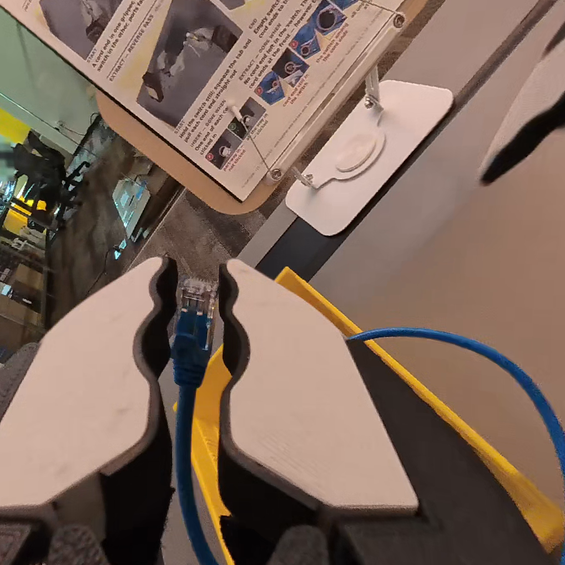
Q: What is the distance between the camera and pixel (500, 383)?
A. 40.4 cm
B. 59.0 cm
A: A
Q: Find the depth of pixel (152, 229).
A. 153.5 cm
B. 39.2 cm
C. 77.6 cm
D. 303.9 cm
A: D
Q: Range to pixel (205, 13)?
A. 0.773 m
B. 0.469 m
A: B
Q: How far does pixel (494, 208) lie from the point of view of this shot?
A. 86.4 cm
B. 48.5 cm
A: B
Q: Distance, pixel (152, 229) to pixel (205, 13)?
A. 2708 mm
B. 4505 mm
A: A
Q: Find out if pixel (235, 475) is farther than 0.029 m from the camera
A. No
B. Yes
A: B
